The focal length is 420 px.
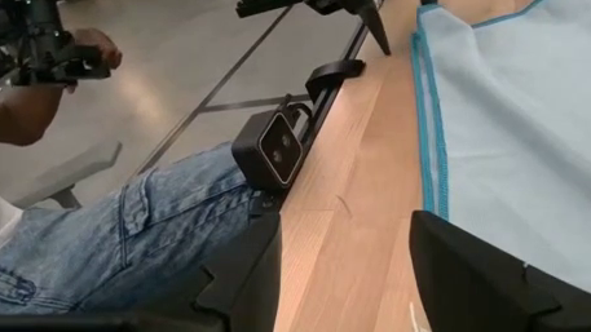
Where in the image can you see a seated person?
(44, 244)

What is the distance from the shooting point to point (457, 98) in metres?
0.331

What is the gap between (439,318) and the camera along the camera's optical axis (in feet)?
0.289

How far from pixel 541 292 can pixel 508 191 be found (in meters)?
0.202

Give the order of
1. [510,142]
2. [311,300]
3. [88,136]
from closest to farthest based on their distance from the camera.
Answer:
[311,300]
[510,142]
[88,136]

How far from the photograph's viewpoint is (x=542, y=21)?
1.224 ft

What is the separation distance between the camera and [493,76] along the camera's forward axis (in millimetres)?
336

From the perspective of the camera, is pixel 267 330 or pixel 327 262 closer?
pixel 267 330

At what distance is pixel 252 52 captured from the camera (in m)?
2.650

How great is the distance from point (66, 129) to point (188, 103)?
3.081 feet

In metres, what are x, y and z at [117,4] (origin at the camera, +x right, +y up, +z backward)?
(-2.094, 1.898, -4.903)

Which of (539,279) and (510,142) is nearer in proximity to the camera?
(539,279)

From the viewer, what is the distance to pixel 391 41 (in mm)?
453

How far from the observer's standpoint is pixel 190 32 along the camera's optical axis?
135.87 inches

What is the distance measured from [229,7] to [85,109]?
153.2 cm

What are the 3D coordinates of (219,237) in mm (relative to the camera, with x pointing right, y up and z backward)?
(-99, -92, -551)

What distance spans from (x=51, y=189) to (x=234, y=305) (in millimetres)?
928

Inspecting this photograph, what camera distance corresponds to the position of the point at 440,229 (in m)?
0.092
